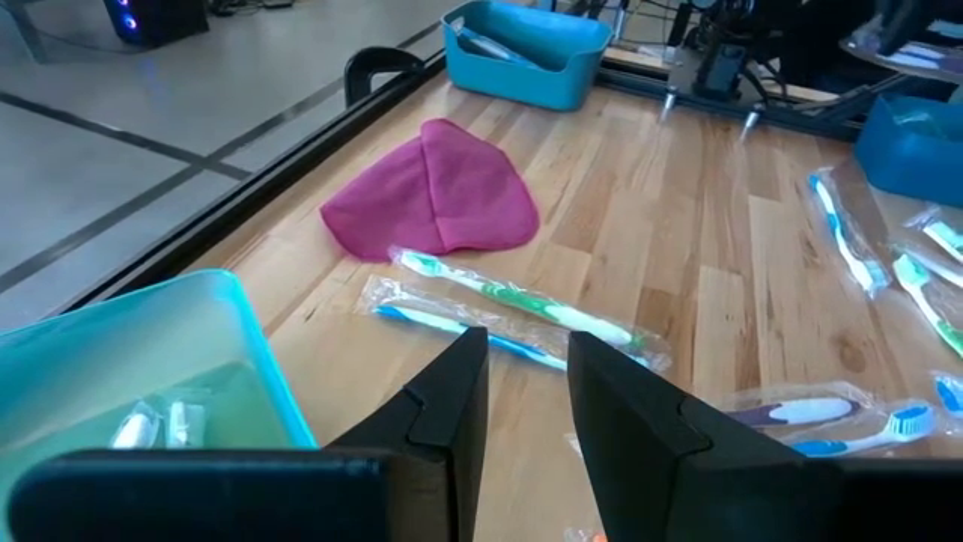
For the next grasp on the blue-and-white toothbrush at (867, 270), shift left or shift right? For the blue-and-white toothbrush at (867, 270), it's right.
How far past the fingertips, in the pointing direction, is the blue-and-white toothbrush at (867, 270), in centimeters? Roughly 28.8cm.
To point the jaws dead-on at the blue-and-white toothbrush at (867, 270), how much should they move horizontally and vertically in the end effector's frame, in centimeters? Shift 31.1cm right and 7.9cm down.
